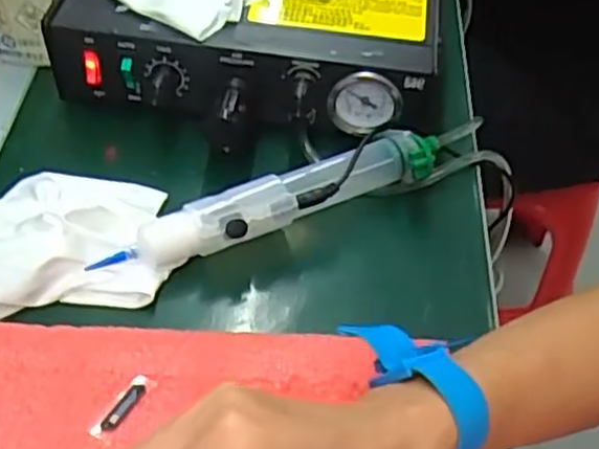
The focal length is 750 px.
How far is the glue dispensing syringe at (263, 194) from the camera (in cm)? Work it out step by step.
Opposite edges: (85, 268), (439, 143)
Real size ≈ 20.8 cm
Apparent size = sqrt((439 - 85)^2 + (268 - 143)^2) = 375 px
Distance = focal length * real size / apparent size = 750 * 20.8 / 375 = 41.6 cm
